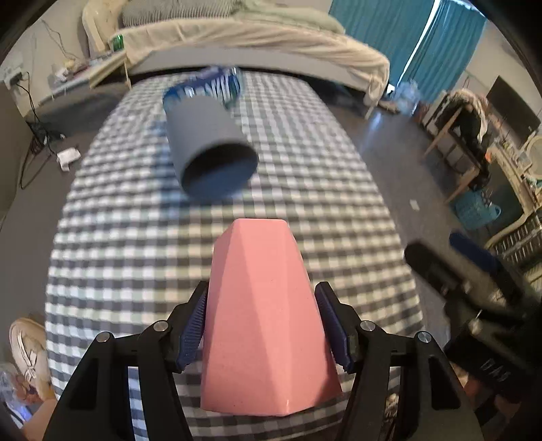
Tell me: the point at (347, 184) or the pink faceted cup @ (267, 322), which is nearer the camera? Answer in a sentence. The nearer to the camera, of the point at (347, 184) and the pink faceted cup @ (267, 322), is the pink faceted cup @ (267, 322).
Tell me: the point at (302, 402) or the checked table @ (135, 237), which is nearer the camera? Answer in a sentence. The nearer to the camera, of the point at (302, 402) and the checked table @ (135, 237), is the point at (302, 402).
Tell me: the point at (383, 163) or the point at (237, 297), which is nearer the camera? Answer in a sentence. The nearer to the camera, of the point at (383, 163) and the point at (237, 297), is the point at (237, 297).
